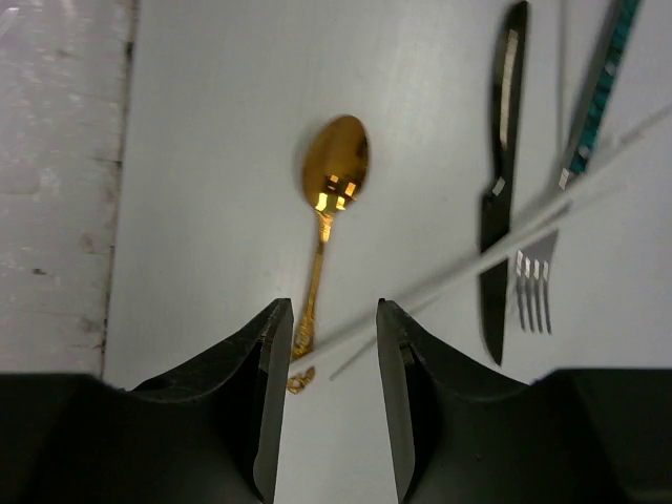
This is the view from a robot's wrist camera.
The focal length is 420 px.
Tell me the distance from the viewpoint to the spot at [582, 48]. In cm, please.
23.0
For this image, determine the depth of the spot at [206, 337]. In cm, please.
23.3
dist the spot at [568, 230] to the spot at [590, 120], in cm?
6.7
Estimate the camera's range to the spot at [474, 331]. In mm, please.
266
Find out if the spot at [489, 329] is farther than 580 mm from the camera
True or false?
False.
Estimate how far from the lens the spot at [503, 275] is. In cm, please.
25.7
